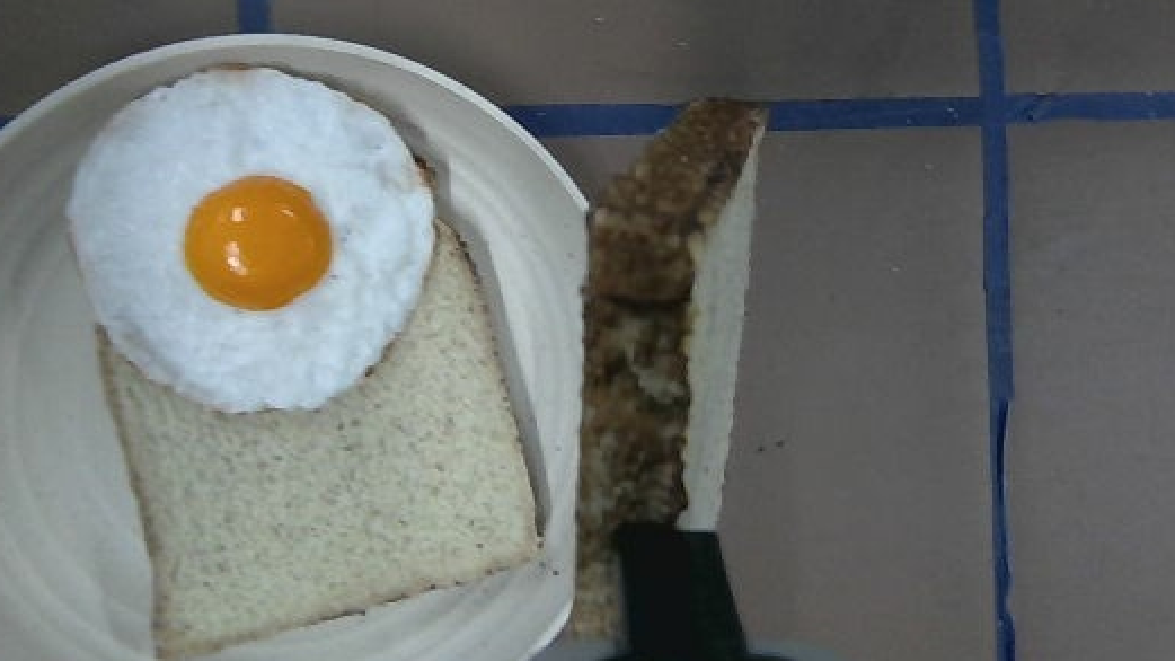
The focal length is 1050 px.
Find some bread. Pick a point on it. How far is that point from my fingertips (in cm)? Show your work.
Where the fingertips would meet: at (663, 594), depth ≈ 16.0 cm
Bread: at (283, 520), depth ≈ 28.3 cm
Ahead = object depth - fingertip depth = 28.3 - 16.0 = 12.3 cm
Right of the fingertips ≈ -9.4 cm
Down from the fingertips ≈ 2.4 cm
Distance = √(ahead² + right² + down²) = √(12.3² + (-9.4)² + 2.4²) = 15.7 cm
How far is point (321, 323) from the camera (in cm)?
27.7
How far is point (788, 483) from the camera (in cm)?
34.2
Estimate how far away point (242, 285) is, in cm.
26.8
